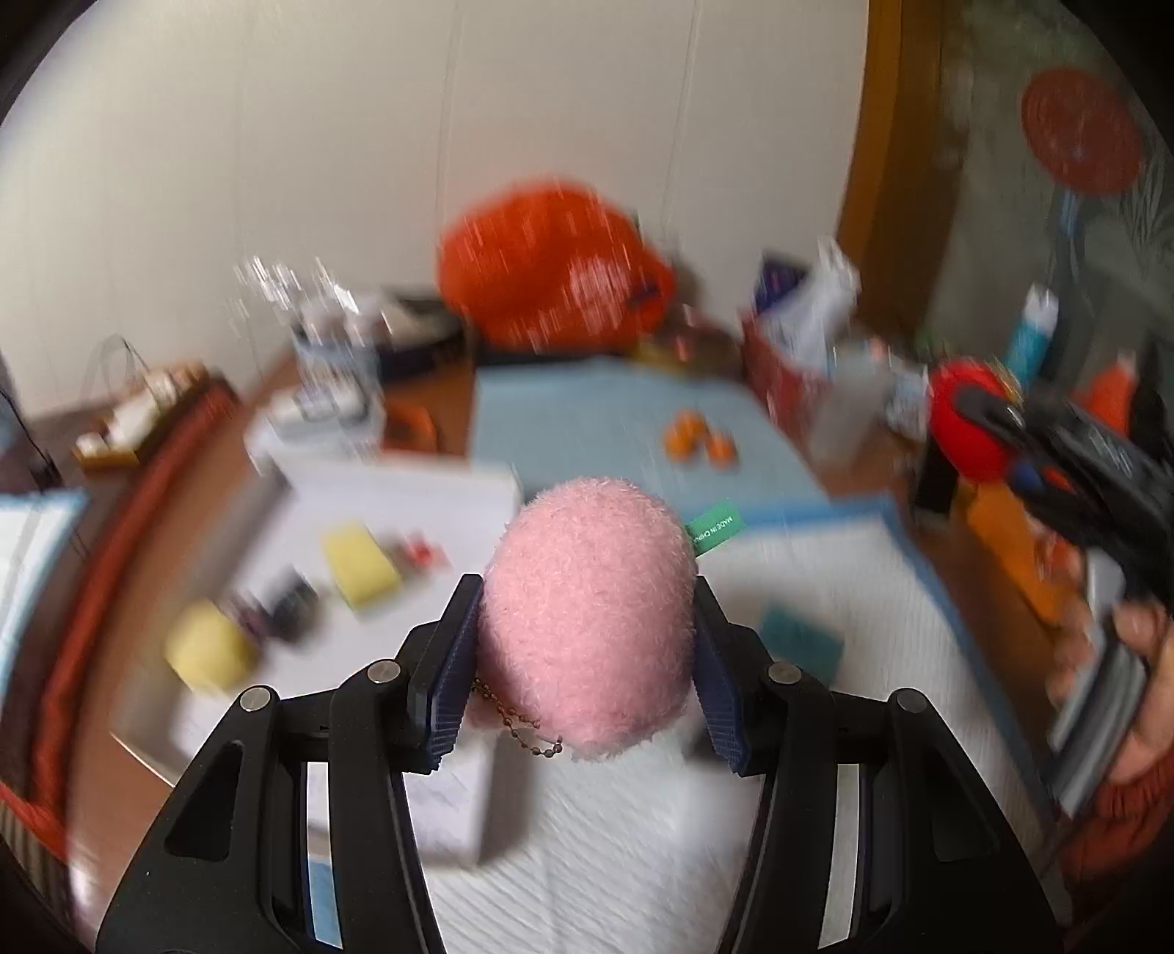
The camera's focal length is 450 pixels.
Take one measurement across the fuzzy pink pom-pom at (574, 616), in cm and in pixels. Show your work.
Actual size ≈ 4.8 cm
Opposite edges: (481, 612), (691, 621)
Size in pixels = √((691 - 481)² + (621 - 612)²) = 210 px
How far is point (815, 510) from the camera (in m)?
0.436
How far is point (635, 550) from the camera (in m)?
0.100
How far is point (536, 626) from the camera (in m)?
0.092
